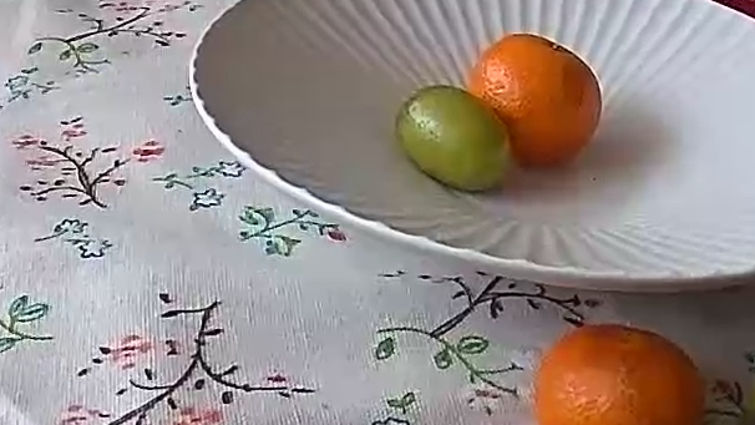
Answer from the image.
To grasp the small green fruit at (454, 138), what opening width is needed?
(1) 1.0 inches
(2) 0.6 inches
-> 1
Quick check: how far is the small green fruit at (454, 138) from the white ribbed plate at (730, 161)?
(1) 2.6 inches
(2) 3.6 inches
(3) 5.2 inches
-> 2
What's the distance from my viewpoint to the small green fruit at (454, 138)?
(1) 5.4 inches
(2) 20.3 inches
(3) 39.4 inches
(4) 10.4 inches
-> 4
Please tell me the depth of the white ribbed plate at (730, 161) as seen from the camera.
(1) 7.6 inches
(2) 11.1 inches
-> 2
